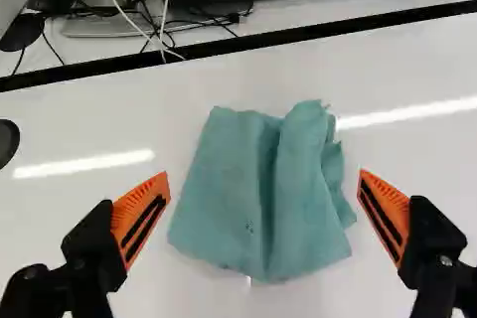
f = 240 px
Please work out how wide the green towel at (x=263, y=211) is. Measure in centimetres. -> 19.8 centimetres
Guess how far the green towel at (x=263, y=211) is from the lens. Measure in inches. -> 10.8 inches
